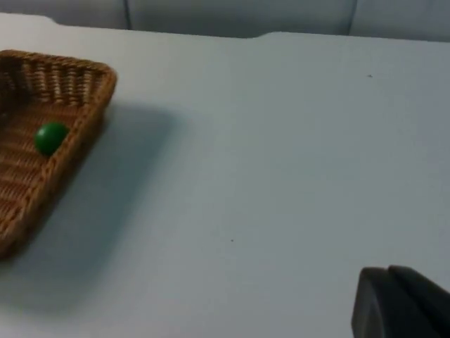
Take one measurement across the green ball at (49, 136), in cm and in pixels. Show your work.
Actual size ≈ 4.0 cm
Edges: (39, 151), (59, 123)
Size in pixels = sqrt((59 - 39)^2 + (151 - 123)^2) = 34 px
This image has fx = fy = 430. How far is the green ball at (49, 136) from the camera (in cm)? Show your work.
Distance from the camera = focal length * actual size / size in pixels = 430 * 4.0 / 34 = 50.6 cm
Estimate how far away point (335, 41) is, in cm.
71.6
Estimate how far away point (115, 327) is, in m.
0.392
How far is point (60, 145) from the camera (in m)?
0.461
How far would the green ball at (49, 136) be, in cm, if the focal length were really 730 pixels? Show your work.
Distance from the camera = focal length * actual size / size in pixels = 730 * 4.0 / 34 = 85.9 cm
